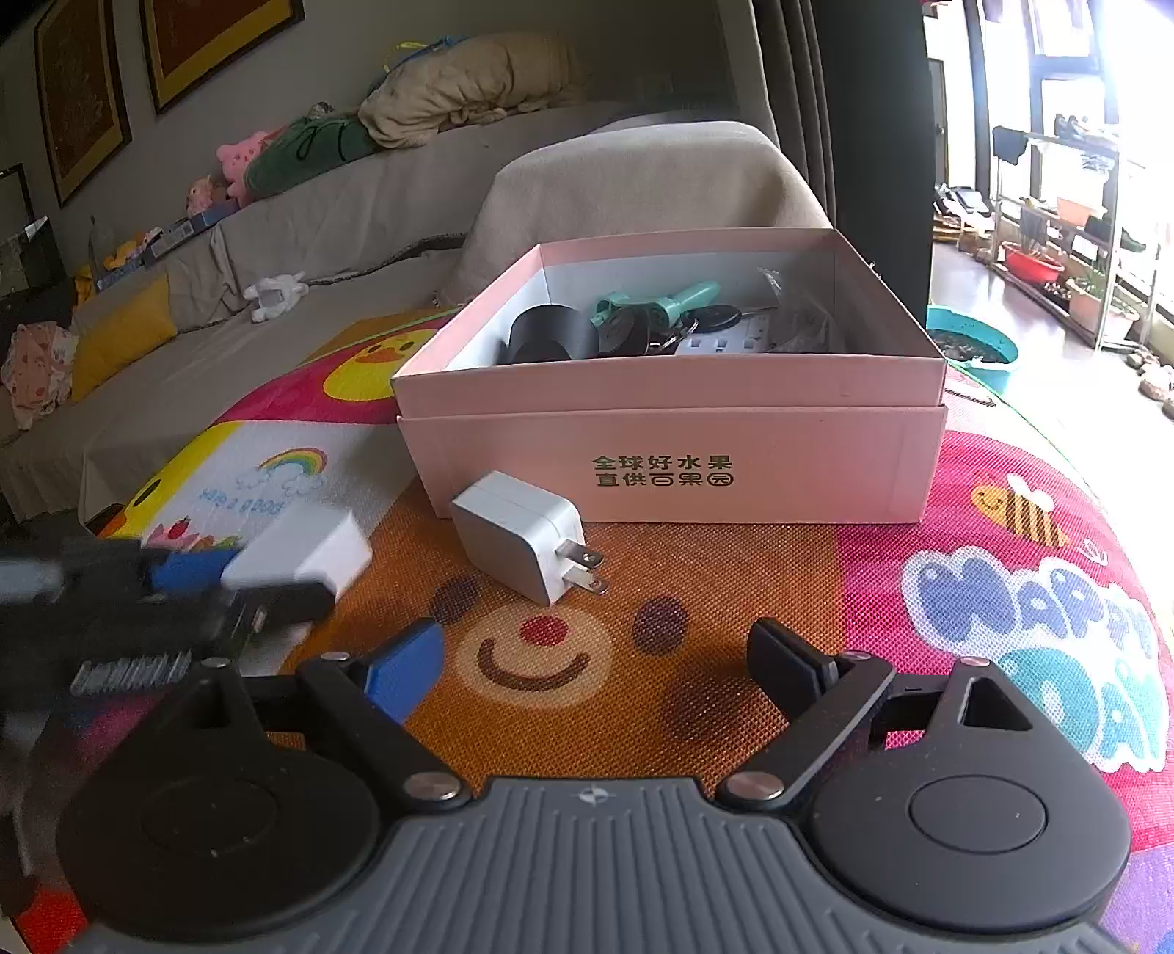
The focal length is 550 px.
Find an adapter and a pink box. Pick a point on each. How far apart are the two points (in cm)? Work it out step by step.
Adapter: pixel (519, 531), depth: about 16.7 cm
Pink box: pixel (682, 439), depth: about 18.0 cm
Offset in the image plane: about 6.0 cm
Depth offset = 18.0 - 16.7 = 1.3 cm
Total distance = sqrt(offset in the image plane^2 + depth offset^2) = sqrt(6.0^2 + 1.3^2) = 6.1 cm
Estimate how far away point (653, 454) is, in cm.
18.7
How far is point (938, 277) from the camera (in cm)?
194.5
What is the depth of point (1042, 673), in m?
0.123
